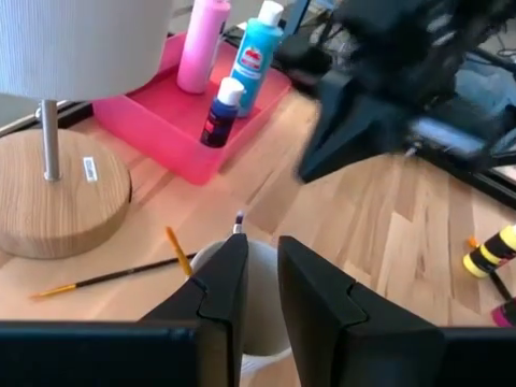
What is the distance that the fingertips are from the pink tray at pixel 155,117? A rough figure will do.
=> 12 inches.
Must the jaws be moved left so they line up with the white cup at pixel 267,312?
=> No.
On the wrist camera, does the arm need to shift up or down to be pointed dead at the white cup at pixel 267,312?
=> Down.
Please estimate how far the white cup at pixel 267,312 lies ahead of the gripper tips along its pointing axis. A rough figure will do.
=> 5 inches.
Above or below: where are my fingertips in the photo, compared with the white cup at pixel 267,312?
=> Above.
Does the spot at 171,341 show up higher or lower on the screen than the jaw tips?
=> Lower.
